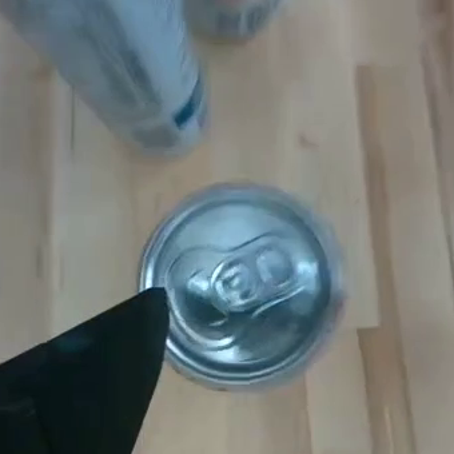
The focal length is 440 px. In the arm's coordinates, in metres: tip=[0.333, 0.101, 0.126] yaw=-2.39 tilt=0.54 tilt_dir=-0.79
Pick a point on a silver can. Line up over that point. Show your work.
Silver can: pixel (241, 258)
Where the gripper would land: (327, 309)
Offset right in the image: about -0.024 m
Offset up in the image: about 0.014 m
Image right, in the arm's axes = (cos(yaw), sin(yaw)) = (cos(-2.39), sin(-2.39)) = (-0.731, -0.683)
Image up, in the arm's axes = (-sin(yaw), cos(yaw)) = (0.683, -0.731)
Move = offset right * image right + offset up * image up = -0.024 * (-0.731, -0.683) + 0.014 * (0.683, -0.731) = (0.027, 0.006) m
Goal = tip + move = (0.333, 0.101) + (0.027, 0.006) = (0.360, 0.107) m
Length of the move = sqrt(0.027^2 + 0.006^2) = 0.028 m
Already lined up (within 0.02 m)? 0.028 >= 0.02, so no
